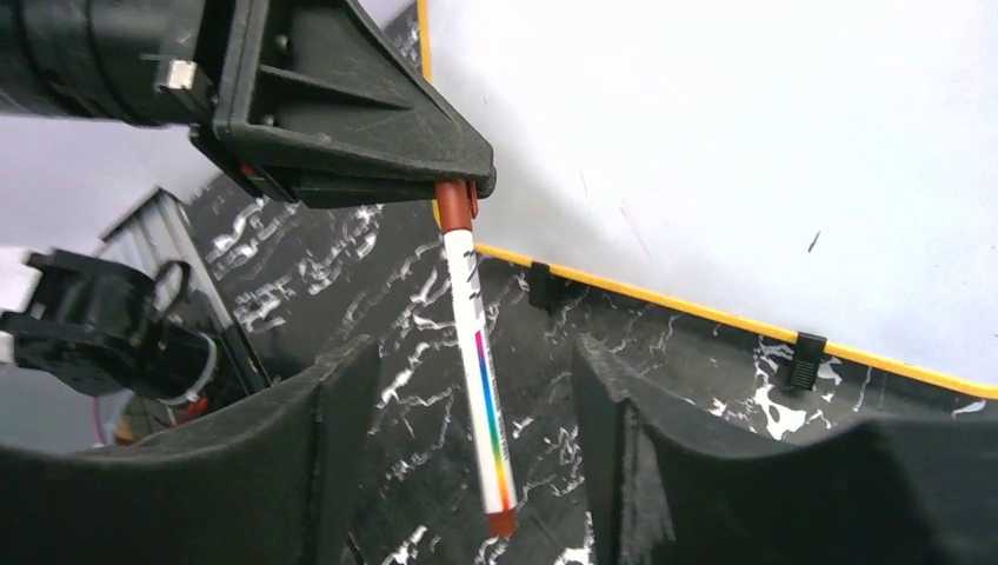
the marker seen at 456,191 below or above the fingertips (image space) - above
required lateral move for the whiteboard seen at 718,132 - right
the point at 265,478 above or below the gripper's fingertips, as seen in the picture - below
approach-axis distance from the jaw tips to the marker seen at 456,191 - 5.7 centimetres
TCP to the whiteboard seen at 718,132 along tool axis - 13.4 centimetres
